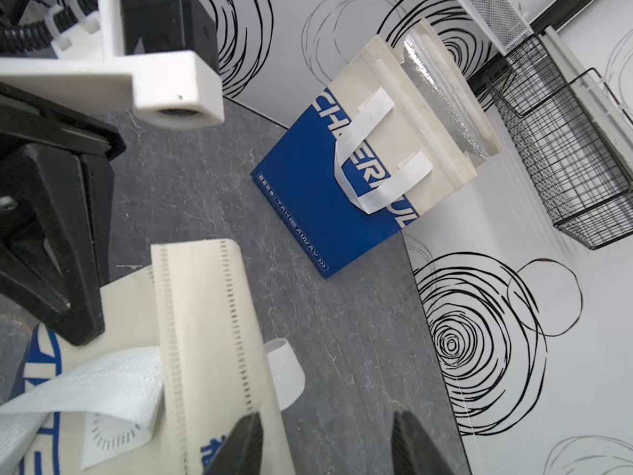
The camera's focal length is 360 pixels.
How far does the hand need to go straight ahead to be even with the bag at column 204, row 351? 0.037 meters
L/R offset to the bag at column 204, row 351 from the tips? 0.047 meters left
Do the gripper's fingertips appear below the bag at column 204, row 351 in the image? yes
